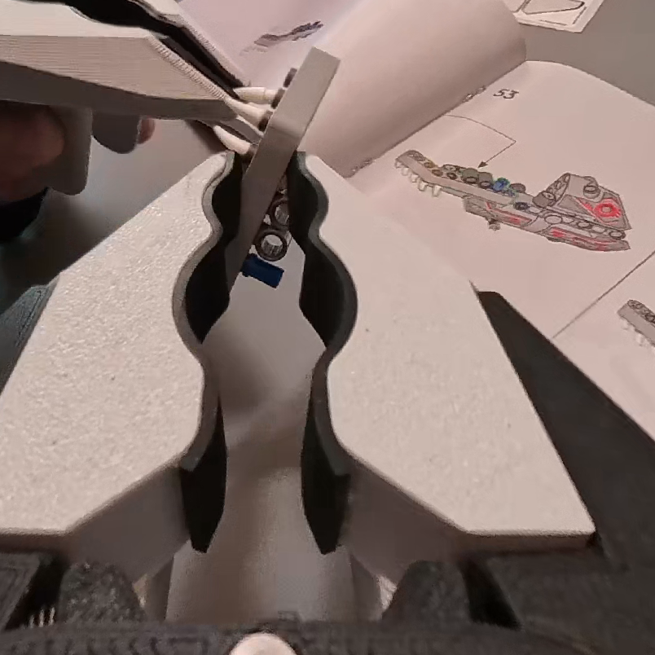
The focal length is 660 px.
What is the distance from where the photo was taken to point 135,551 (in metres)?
0.07

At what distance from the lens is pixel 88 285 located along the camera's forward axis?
0.300 feet

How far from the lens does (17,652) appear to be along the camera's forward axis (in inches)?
2.12

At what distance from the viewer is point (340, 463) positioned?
7.4cm

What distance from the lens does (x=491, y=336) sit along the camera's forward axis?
0.296ft

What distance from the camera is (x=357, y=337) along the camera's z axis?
0.09 meters
